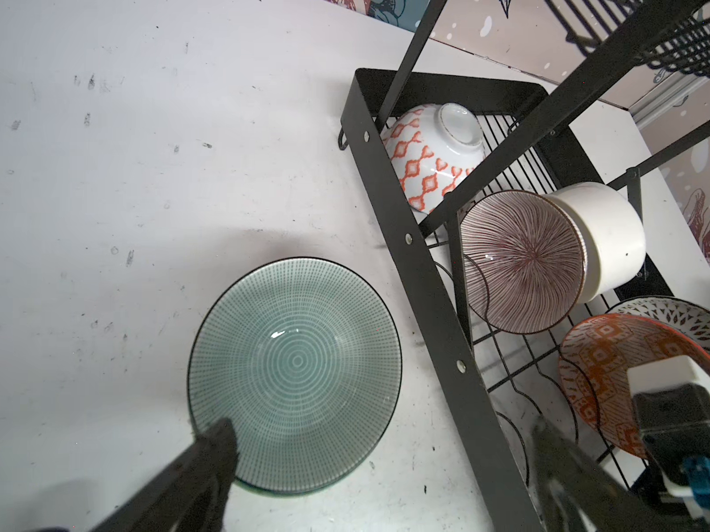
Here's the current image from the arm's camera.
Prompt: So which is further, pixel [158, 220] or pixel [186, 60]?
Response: Pixel [186, 60]

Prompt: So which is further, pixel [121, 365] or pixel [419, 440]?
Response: Pixel [419, 440]

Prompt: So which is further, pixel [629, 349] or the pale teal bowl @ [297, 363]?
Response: Pixel [629, 349]

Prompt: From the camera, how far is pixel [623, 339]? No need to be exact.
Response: 24cm

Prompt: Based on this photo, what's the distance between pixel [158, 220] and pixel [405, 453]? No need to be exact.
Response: 25cm

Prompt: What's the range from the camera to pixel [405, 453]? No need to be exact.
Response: 23cm

